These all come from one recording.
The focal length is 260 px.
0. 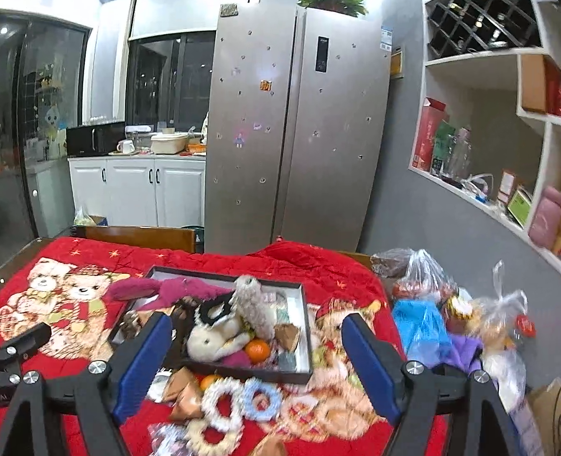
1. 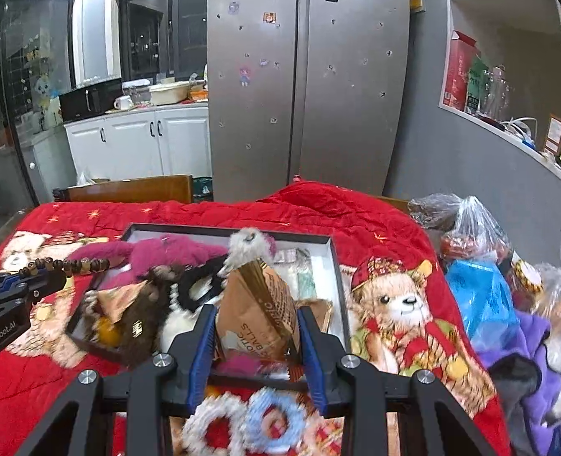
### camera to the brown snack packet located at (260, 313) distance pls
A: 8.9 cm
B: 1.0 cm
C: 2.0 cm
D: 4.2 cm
A

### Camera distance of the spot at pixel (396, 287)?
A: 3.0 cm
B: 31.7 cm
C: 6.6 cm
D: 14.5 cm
B

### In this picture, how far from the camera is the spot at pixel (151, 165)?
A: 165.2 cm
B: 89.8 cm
A

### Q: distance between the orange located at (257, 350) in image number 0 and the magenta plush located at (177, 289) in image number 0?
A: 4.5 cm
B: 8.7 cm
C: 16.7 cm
C

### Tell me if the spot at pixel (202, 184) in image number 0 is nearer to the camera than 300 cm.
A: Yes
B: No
A

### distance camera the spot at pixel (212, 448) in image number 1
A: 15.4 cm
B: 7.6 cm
A

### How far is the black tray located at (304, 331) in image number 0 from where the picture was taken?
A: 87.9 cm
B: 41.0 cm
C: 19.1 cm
B

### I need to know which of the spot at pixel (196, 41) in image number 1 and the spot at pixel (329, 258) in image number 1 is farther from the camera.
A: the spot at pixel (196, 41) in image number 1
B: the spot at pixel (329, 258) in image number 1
A

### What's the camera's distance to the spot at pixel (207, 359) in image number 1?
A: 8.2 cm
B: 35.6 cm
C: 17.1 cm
A

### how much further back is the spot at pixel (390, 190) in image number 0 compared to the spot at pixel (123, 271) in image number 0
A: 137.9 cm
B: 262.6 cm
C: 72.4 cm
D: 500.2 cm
C

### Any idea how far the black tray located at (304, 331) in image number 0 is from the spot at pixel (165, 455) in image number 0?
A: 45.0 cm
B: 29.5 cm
B

